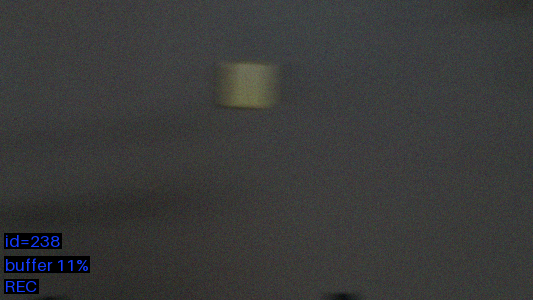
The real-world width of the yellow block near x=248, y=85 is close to 51 millimetres.
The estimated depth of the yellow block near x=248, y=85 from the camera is 523 millimetres.
